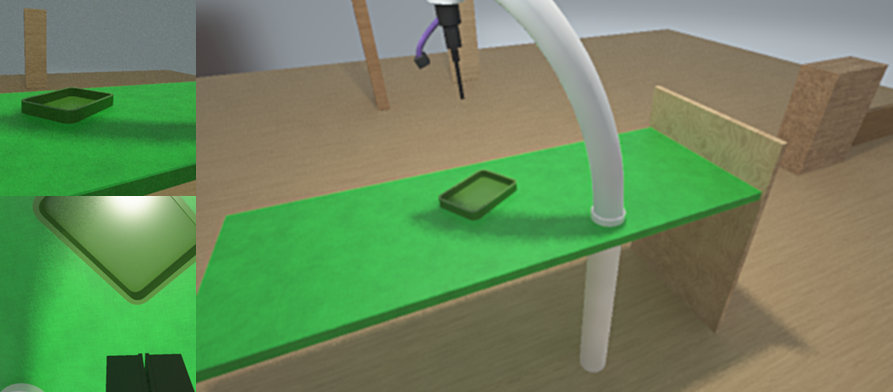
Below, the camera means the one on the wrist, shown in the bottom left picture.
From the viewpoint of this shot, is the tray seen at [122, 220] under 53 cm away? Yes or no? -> yes
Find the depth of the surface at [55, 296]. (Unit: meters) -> 0.430 m
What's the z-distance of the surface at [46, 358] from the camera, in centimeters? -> 48.4 cm
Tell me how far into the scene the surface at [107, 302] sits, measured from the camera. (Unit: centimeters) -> 43.2 cm
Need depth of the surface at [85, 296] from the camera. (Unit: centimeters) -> 42.8 cm
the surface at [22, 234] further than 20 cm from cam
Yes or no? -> yes
